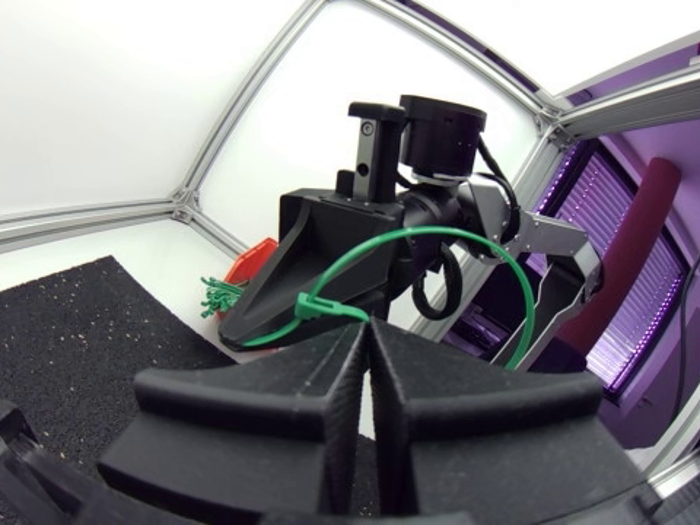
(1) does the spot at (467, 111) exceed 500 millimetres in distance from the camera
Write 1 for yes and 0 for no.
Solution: 0
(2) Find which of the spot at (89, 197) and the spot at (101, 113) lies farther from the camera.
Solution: spot at (89, 197)
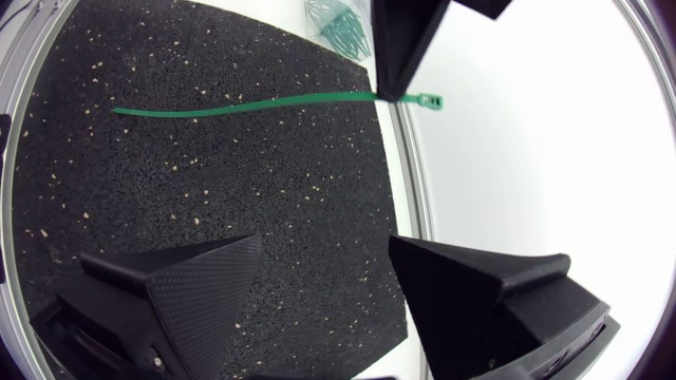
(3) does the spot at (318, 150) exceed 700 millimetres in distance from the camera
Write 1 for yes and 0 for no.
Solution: 0
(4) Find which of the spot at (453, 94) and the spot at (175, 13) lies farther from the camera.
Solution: spot at (453, 94)
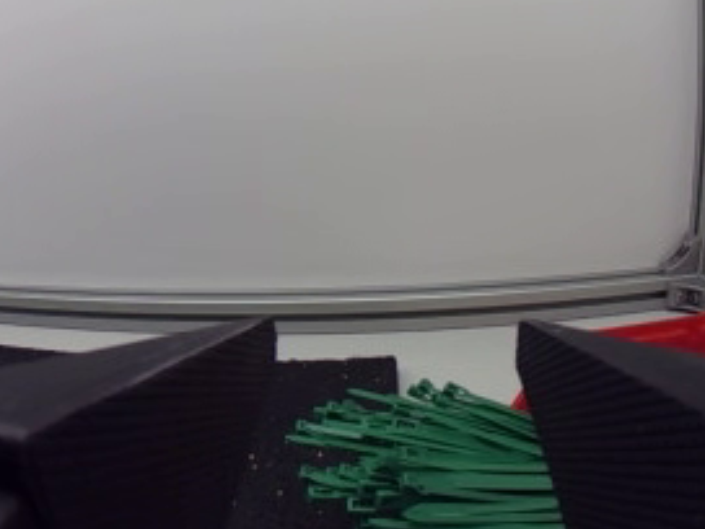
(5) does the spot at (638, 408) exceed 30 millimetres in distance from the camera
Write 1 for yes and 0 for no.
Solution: 1
